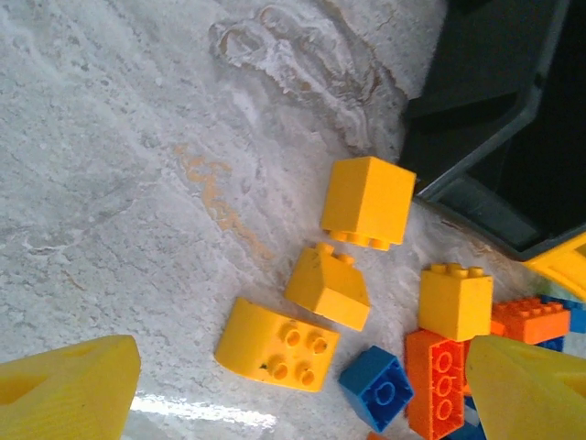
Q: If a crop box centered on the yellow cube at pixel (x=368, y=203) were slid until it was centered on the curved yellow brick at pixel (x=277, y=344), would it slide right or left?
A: left
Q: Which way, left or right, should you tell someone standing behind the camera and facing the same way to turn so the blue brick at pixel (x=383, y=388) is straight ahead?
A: right
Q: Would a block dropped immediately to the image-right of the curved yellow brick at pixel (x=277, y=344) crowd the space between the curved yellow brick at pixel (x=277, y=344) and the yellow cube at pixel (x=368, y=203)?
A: yes
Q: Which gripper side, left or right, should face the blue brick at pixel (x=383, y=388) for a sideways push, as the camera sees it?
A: right
